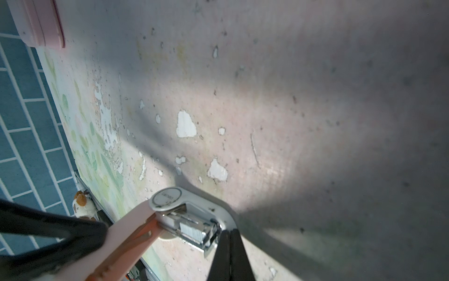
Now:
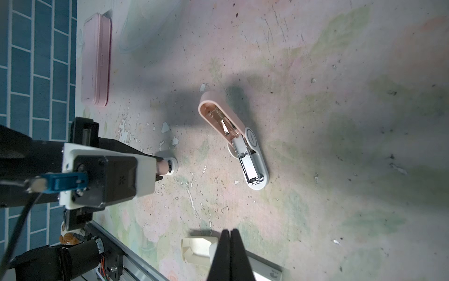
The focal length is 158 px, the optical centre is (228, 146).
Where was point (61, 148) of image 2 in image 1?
moved
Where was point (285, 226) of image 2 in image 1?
out of view
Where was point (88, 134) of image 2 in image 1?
moved
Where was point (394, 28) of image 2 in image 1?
out of view
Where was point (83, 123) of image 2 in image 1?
moved
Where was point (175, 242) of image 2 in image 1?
out of view
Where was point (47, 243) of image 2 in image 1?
[67, 213]
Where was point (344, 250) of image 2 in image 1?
out of view
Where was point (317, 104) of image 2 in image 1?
out of view
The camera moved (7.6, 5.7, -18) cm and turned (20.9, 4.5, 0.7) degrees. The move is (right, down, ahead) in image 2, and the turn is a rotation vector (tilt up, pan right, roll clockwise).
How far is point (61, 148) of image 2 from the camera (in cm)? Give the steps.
In image 1: it moved, so can't triangulate
Depth by eye: about 13.4 cm
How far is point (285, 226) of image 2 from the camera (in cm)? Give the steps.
In image 1: out of view, so can't triangulate
Depth by eye: about 17.2 cm
